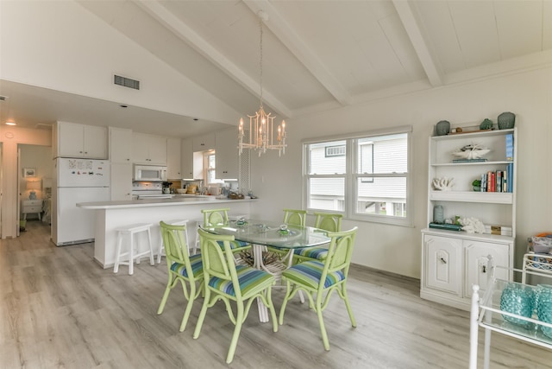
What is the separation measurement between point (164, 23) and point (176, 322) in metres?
3.58

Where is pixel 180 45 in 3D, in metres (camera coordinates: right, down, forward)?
(-1.44, -2.10, 3.99)

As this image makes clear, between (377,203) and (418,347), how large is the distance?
211cm

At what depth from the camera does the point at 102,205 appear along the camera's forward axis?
3.72m

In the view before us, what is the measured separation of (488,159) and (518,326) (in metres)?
2.27

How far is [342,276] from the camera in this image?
7.85 ft

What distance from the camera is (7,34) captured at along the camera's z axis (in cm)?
316

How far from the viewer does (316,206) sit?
461cm

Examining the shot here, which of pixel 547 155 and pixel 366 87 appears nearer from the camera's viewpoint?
pixel 547 155

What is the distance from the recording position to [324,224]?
340 centimetres

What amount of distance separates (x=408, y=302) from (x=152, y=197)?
6005 mm

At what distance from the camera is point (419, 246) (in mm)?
3443

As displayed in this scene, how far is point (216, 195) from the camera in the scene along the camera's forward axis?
6359mm

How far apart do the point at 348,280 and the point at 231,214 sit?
8.77 ft

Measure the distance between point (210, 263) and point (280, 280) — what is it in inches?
48.7

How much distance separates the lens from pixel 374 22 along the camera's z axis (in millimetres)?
2768

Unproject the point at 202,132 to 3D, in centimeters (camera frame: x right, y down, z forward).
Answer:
(-180, -126, 642)

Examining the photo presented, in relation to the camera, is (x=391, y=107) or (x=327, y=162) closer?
(x=391, y=107)

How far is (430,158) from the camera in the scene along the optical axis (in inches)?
123

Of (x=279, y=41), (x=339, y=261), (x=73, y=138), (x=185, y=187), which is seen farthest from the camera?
(x=185, y=187)

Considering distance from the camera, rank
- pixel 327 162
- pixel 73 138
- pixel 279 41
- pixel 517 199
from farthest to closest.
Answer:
pixel 73 138 > pixel 327 162 > pixel 279 41 > pixel 517 199

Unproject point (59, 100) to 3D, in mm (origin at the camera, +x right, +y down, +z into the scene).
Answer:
(-3254, -1255, 3953)

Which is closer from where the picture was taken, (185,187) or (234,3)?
(234,3)
